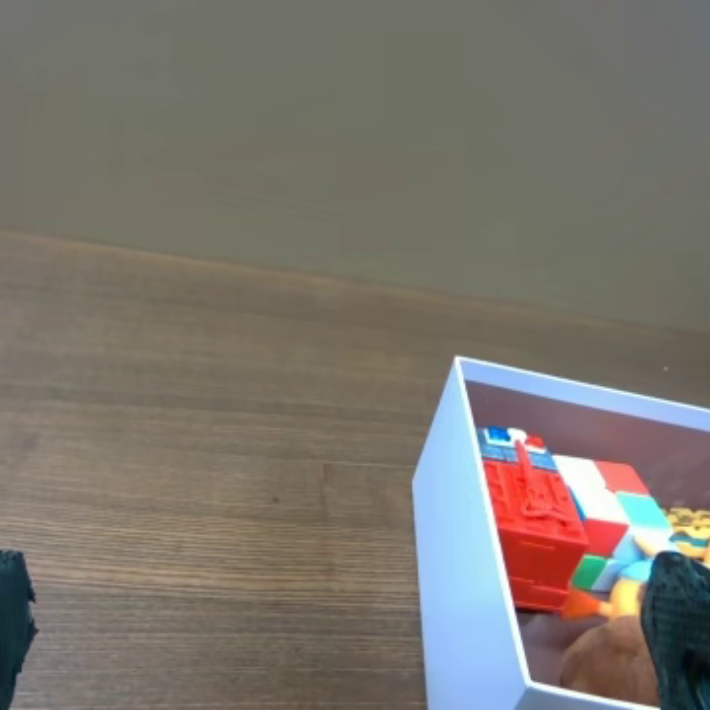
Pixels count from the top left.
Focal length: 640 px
To center on the brown plush, the arm must translate right.
The gripper, to aim squarely at the brown plush, must move in the image down.
Counting only the direction the gripper points, the brown plush is ahead of the jaw tips by 0.092m.
